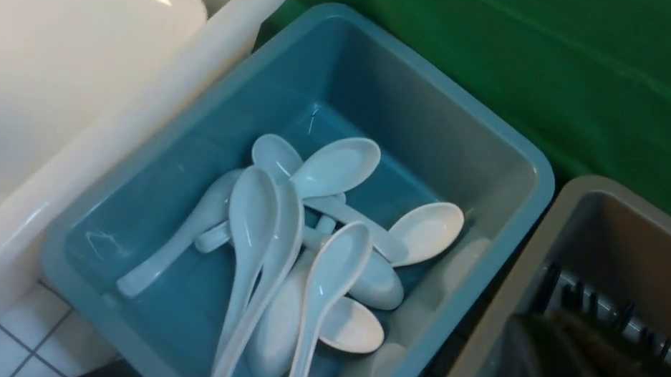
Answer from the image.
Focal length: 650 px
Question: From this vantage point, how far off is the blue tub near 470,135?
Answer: 19.5 inches.

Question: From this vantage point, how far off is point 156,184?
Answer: 17.7 inches.

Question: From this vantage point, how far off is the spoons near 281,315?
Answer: 18.2 inches.

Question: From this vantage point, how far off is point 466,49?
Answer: 18.6 inches.

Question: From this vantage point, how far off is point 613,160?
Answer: 18.6 inches.

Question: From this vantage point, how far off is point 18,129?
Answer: 18.5 inches.

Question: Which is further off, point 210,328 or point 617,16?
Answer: Point 210,328.

